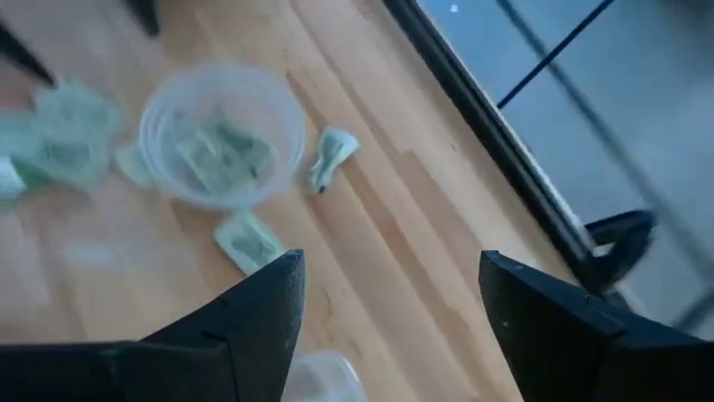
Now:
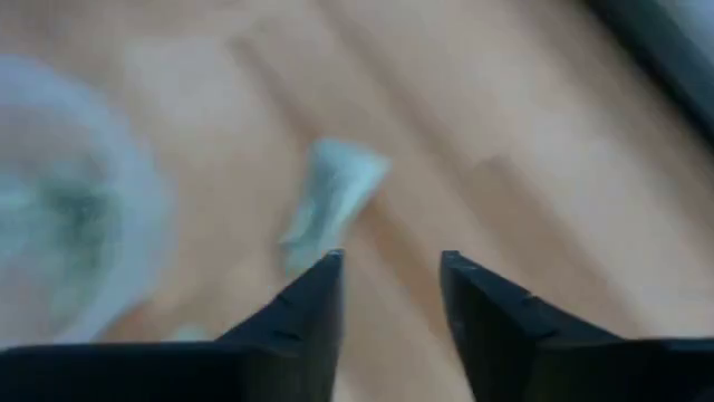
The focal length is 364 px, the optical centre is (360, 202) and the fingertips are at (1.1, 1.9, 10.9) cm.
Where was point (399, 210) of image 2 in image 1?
[364, 165]
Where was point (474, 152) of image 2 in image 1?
[400, 146]
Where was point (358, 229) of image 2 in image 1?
[342, 171]
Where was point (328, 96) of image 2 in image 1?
[333, 106]
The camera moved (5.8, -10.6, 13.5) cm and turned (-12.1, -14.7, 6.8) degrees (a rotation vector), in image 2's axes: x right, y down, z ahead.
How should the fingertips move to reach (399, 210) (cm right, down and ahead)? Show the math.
Same point in image 1: (364, 165)
Lens distortion: small
Corrected for the turn = (364, 165) rotated by (12.1, 14.7, -6.8) degrees = (453, 75)
Shift in y = 75 - 210 = -135 px
Pixels from centre = 75 - 202 = -127 px
Depth = (focal length * move down - pixels from centre * move ahead) / shift = (364 * (-10.6) - (-127) * 13.5) / (-135) = (-3858.4 - (-1714.5)) / (-135) = -2143.9 / (-135) = 15.9 cm
Right of the camera = (x - centre x) * depth / focal length = (399 - 360) * 15.9 / 364 = 1.7 cm
Down from the camera = (y - centre y) * depth / focal length = (210 - 202) * 15.9 / 364 = 0.3 cm
From the fingertips = (right, down, depth) - fingertips = (1.7, 0.3, 15.9) - (1.1, 1.9, 10.9) = (0.6, -1.6, 5.0) cm
Between the fingers? no
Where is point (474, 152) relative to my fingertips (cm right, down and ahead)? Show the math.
Same point in image 1: (400, 146)
Lens distortion: small
Corrected for the turn = (400, 146) rotated by (12.1, 14.7, -6.8) degrees = (492, 46)
Shift in y = 46 - 152 = -106 px
Pixels from centre = 46 - 202 = -156 px
Depth = (focal length * move down - pixels from centre * move ahead) / shift = (364 * (-10.6) - (-156) * 13.5) / (-106) = (-3858.4 - (-2106)) / (-106) = -1752.4 / (-106) = 16.5 cm
Right of the camera = (x - centre x) * depth / focal length = (474 - 360) * 16.5 / 364 = 5.2 cm
Down from the camera = (y - centre y) * depth / focal length = (152 - 202) * 16.5 / 364 = -2.3 cm
From the fingertips = (right, down, depth) - fingertips = (5.2, -2.3, 16.5) - (1.1, 1.9, 10.9) = (4.1, -4.2, 5.6) cm
Between the fingers? no
